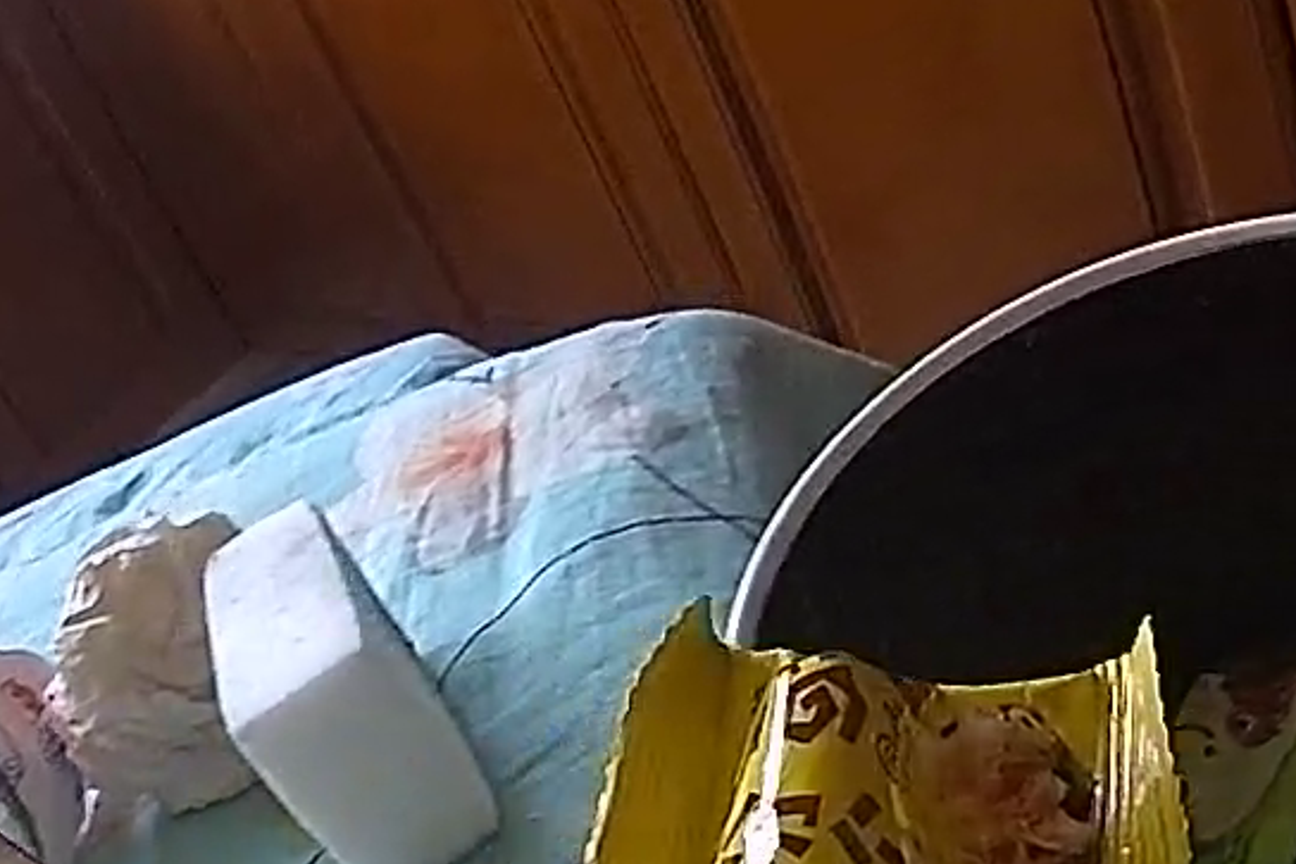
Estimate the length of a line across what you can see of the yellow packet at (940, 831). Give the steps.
Real size ≈ 5.5 cm
Edge pixels: (588, 844), (1186, 823)
Apparent size = √((1186 - 588)² + (844 - 823)²) = 598 px
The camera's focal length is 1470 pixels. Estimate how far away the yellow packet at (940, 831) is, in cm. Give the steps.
Depth = focal length · real size / apparent size = 1470 · 5.5 / 598 = 13.5 cm
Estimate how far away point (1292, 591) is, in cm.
29.8
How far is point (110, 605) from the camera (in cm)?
28.6
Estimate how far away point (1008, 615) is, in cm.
28.7
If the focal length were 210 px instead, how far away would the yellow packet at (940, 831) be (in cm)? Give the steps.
Depth = focal length · real size / apparent size = 210 · 5.5 / 598 = 1.9 cm
